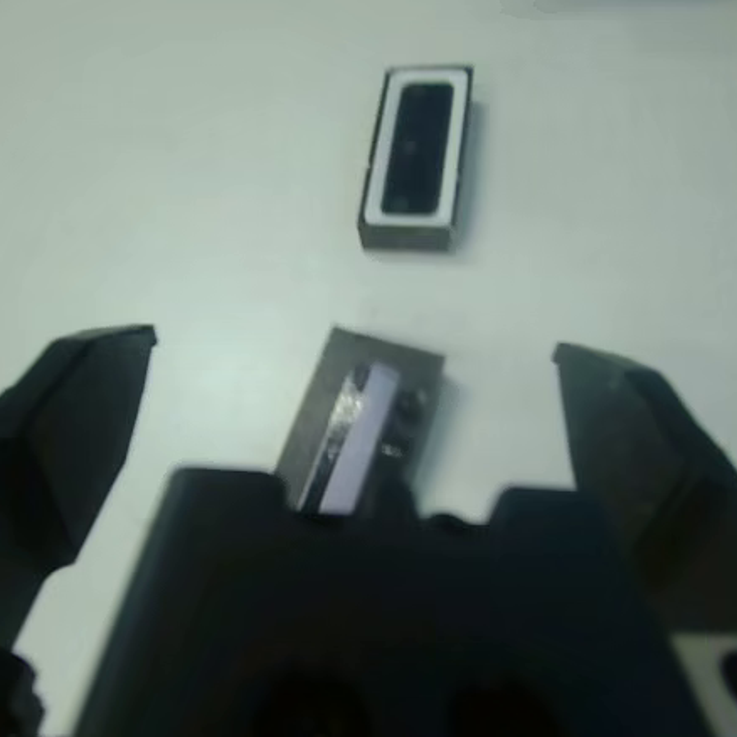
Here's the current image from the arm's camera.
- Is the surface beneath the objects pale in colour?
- Yes, the surface beneath the objects is pale in colour.
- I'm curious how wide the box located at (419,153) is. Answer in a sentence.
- It measures about 4.7cm.
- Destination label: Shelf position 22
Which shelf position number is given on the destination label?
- The destination label gives shelf position 22.
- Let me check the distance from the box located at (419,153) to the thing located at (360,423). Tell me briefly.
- About 14.1cm.
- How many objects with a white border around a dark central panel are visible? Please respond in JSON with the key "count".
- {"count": 1}
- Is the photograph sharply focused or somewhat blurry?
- The photograph is somewhat blurry.
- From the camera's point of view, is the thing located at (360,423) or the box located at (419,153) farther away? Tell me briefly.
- Looks like the box.
